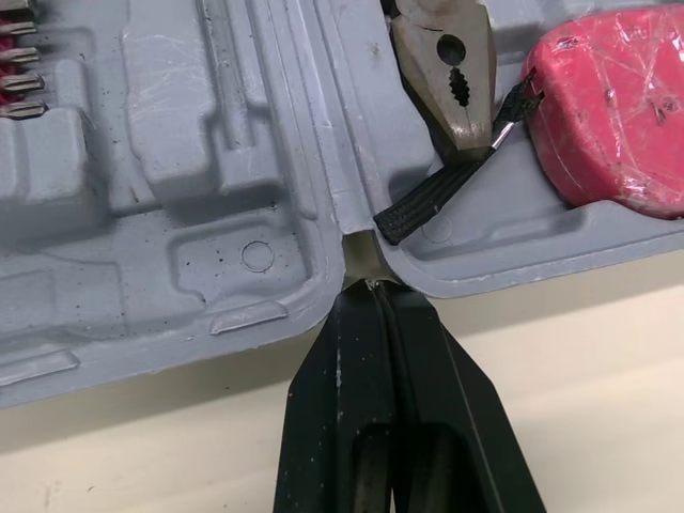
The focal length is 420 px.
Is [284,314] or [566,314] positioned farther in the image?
[566,314]

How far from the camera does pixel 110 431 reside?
0.327 feet

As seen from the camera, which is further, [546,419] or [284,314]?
[546,419]

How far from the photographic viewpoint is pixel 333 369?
0.071m

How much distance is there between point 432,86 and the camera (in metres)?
0.103

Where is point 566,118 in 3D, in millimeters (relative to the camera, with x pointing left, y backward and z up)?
(-56, -102, 35)

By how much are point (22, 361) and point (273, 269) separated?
5.4 centimetres

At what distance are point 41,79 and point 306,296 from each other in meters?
0.085

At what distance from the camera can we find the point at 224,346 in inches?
3.27

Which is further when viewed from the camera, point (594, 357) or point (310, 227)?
point (594, 357)

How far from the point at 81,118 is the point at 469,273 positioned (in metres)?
0.096

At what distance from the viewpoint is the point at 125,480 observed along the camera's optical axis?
98 mm

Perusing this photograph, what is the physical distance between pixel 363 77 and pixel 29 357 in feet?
0.307

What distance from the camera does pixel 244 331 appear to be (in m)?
0.084

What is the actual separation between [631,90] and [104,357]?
0.135 m

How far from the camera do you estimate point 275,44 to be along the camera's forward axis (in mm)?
100

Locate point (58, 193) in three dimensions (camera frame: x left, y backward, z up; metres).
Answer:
(0.062, -0.091, 0.015)

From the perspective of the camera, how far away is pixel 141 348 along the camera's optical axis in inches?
3.23

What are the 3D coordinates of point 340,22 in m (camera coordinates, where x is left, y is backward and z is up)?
(0.000, -0.104, 0.060)

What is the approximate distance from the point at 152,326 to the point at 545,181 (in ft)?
0.362

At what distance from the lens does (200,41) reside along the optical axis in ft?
0.332
